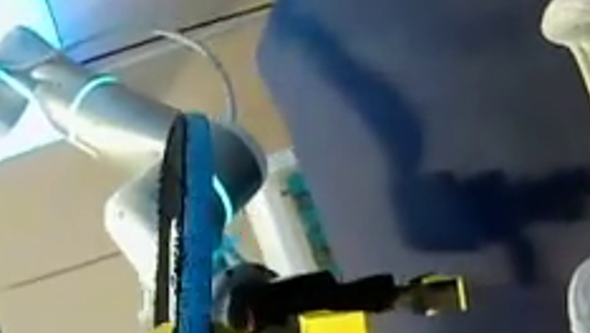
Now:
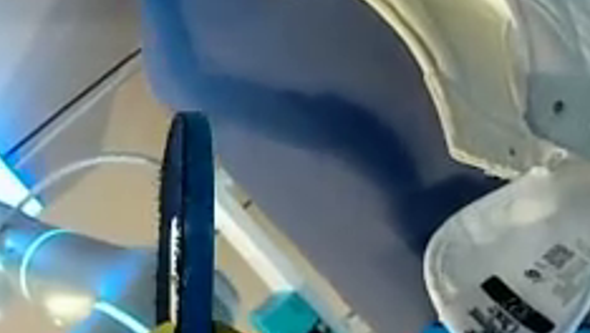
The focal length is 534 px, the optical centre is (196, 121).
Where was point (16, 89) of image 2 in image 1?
[106, 7]
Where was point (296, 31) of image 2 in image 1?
[452, 62]
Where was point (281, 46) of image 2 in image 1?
[428, 69]
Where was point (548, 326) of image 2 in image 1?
out of view
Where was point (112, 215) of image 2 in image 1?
hidden
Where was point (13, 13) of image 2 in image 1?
out of view
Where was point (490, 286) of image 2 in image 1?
out of view
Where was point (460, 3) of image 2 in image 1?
out of view
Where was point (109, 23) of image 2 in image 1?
out of view
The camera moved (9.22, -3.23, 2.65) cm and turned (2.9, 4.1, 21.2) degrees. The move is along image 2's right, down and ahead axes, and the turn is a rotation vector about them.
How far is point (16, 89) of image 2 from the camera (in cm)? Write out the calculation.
Match in image 1: (106, 7)
Lens distortion: too large to triangulate
Depth by eye ~ 222.3 cm
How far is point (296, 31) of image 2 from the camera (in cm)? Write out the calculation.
Match in image 1: (452, 62)
Lens distortion: too large to triangulate
Depth by eye ~ 46.7 cm
